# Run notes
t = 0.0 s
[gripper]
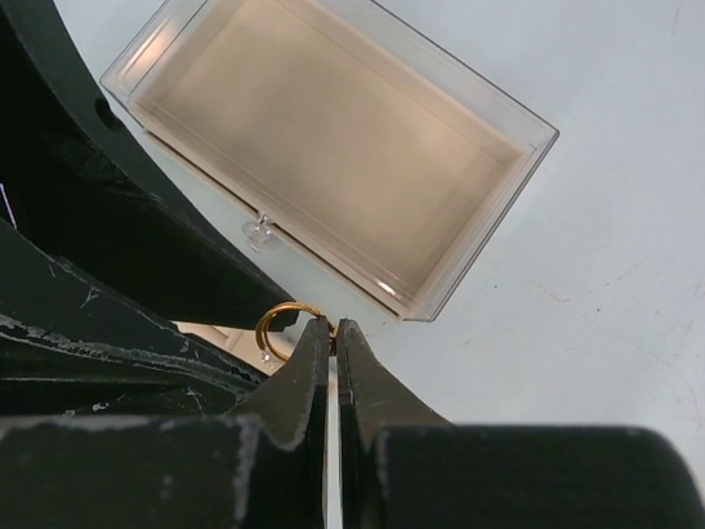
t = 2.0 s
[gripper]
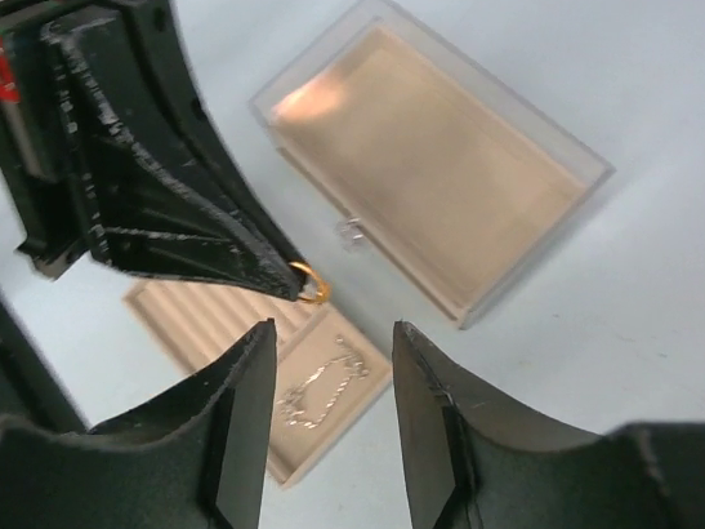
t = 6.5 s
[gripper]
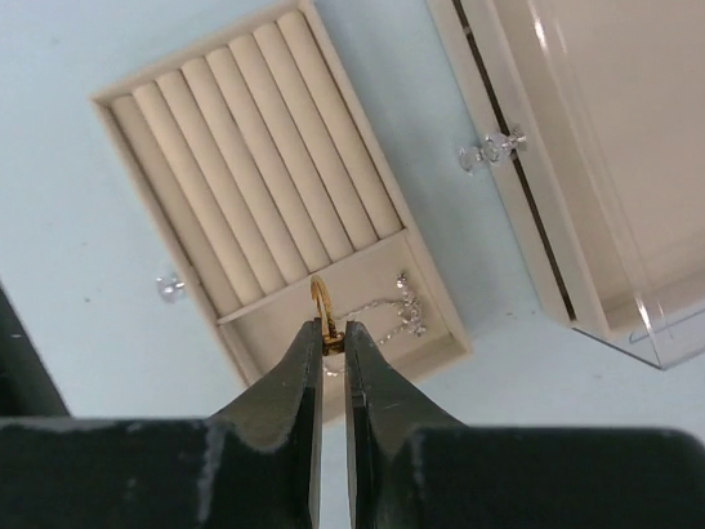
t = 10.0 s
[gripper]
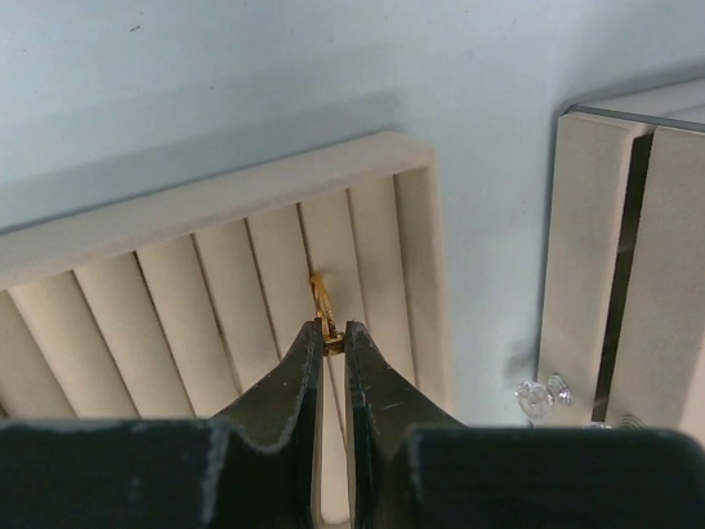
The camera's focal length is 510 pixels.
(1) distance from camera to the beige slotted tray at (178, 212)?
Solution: 125 mm
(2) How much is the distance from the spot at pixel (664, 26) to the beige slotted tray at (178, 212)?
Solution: 188 mm
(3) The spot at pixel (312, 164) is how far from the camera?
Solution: 141 mm
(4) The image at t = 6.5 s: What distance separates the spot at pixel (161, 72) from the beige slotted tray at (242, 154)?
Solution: 62 mm
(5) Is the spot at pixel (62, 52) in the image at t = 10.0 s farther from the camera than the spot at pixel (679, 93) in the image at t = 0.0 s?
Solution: No
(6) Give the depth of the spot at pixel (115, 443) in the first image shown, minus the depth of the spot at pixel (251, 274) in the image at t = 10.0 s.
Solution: -110 mm
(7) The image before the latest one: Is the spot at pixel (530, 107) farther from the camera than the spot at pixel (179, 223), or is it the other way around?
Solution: The spot at pixel (179, 223)
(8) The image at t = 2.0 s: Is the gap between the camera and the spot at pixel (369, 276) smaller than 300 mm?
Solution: No
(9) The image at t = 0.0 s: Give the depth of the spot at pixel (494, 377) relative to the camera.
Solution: 379 mm
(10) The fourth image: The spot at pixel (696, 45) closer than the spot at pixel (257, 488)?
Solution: No
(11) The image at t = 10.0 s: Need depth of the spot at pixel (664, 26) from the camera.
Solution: 190 mm
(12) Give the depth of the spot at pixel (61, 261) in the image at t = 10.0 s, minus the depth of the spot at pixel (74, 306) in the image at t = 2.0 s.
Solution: -385 mm
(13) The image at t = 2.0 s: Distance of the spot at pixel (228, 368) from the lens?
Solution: 103 mm
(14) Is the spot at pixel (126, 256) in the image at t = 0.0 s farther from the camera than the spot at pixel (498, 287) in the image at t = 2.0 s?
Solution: No
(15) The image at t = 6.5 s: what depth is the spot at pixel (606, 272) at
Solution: 278 mm
